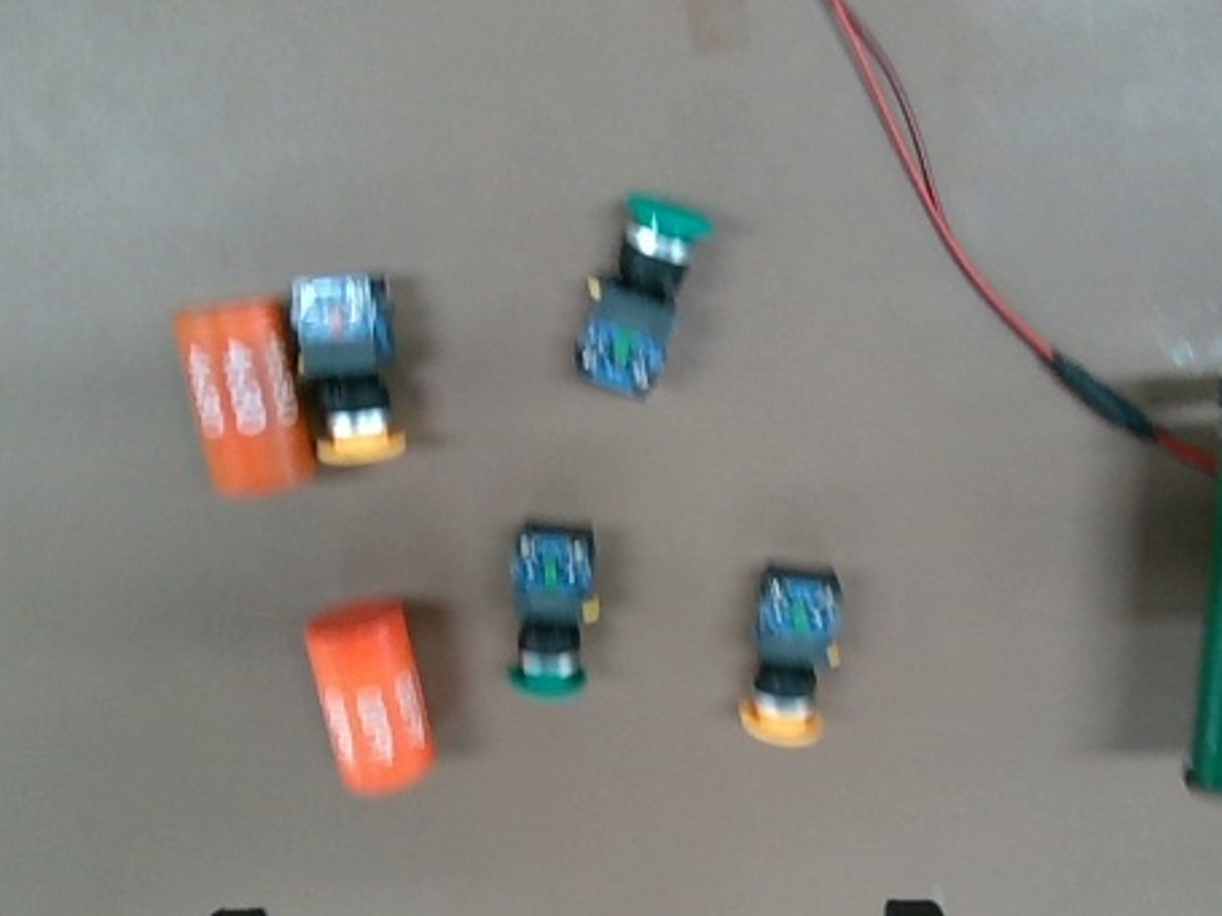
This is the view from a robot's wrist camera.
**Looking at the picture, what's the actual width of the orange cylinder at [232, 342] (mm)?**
Maybe 42 millimetres.

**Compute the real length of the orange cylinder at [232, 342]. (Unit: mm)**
I'd put the orange cylinder at [232, 342] at 82 millimetres.

